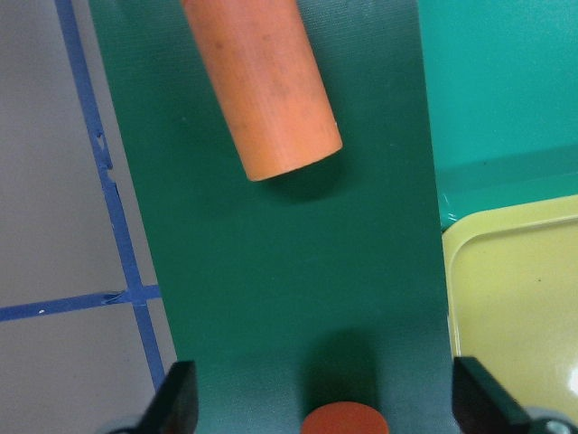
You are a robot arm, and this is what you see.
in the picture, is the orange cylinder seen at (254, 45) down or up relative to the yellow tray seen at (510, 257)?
up

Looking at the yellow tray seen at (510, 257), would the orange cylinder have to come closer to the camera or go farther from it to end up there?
farther

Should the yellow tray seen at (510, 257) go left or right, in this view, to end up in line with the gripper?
left

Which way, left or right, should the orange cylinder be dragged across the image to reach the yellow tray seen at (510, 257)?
right

